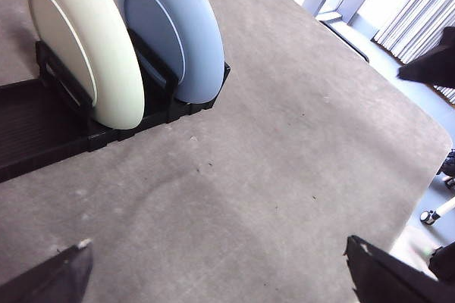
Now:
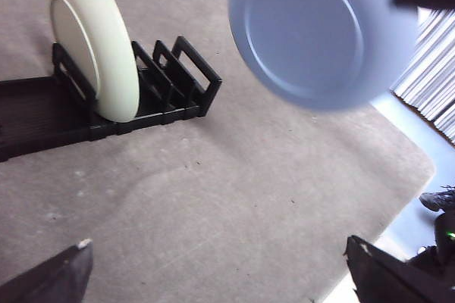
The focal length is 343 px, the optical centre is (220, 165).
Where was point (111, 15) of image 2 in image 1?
[104, 10]
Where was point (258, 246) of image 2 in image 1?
[284, 254]
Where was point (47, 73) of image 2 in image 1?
[32, 74]
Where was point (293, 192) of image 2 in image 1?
[313, 186]
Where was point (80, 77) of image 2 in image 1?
[71, 82]
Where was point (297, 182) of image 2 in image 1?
[316, 174]
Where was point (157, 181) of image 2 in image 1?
[168, 191]
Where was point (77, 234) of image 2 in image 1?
hidden
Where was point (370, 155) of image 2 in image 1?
[387, 134]
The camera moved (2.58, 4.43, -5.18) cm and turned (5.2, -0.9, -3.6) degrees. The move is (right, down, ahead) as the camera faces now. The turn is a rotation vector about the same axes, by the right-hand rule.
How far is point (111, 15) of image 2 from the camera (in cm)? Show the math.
Match in image 1: (104, 10)
Lens distortion: small
Corrected for the turn = (104, 10) rotated by (-5.2, 0.9, 3.6) degrees = (123, 40)
Parallax in y = 40 - 15 = 25 px
Pixels from centre = 40 - 165 = -125 px
Depth = (focal length * move down - pixels from centre * move ahead) / parallax = (343 * 4.43 - (-125) * (-5.18)) / 25 = (1519.49 - 647.5) / 25 = 871.99 / 25 = 34.9 cm
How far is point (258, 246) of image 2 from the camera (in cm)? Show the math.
Match in image 1: (284, 254)
Lens distortion: small
Corrected for the turn = (284, 254) rotated by (-5.2, 0.9, 3.6) degrees = (285, 293)
Parallax in y = 293 - 246 = 47 px
Pixels from centre = 293 - 165 = 128 px
Depth = (focal length * move down - pixels from centre * move ahead) / parallax = (343 * 4.43 - 128 * (-5.18)) / 47 = (1519.49 - (-663.04)) / 47 = 2182.53 / 47 = 46.4 cm
